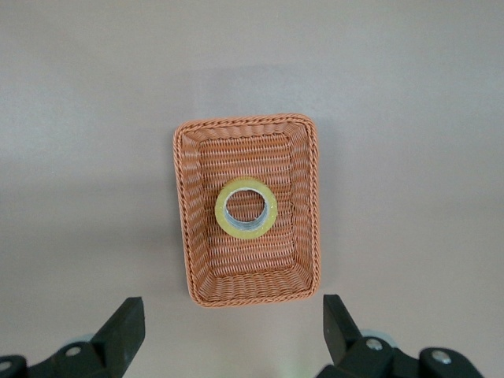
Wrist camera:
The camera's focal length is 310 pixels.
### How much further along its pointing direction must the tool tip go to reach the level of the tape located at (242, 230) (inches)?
15.2

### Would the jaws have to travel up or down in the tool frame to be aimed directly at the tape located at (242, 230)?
down

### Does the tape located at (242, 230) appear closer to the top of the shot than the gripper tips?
yes

